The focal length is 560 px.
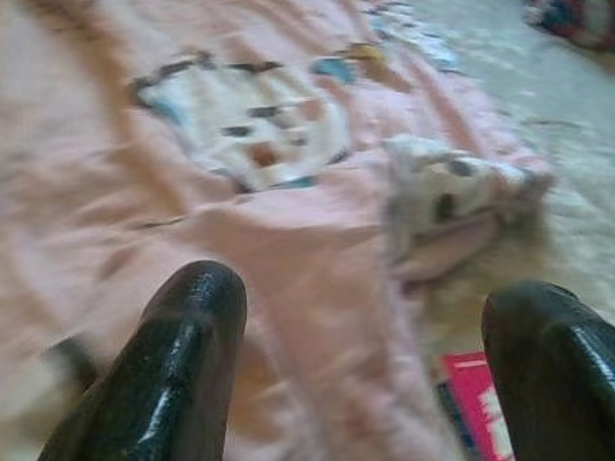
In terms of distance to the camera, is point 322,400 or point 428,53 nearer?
point 322,400

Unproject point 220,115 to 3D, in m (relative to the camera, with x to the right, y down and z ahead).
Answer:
(-0.068, -0.089, 0.440)

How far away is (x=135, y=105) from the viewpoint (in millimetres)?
403

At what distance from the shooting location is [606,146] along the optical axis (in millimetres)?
666

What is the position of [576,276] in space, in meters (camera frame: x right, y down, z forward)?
(0.223, 0.038, 0.448)

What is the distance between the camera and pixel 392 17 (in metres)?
0.741

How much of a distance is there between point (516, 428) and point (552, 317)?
0.024 m

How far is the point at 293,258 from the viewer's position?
0.818ft

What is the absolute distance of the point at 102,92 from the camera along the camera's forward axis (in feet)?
1.363

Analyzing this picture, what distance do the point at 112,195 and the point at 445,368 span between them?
22.8 centimetres

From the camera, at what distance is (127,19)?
49.3cm

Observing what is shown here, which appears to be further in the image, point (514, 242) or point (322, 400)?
point (514, 242)

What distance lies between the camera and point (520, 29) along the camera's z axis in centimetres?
90.5

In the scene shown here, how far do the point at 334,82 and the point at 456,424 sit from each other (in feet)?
1.165

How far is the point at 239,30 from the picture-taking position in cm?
56.4

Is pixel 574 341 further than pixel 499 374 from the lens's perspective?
No

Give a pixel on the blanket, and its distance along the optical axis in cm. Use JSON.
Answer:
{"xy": [161, 187], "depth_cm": 35.4}

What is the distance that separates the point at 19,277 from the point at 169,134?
149 mm
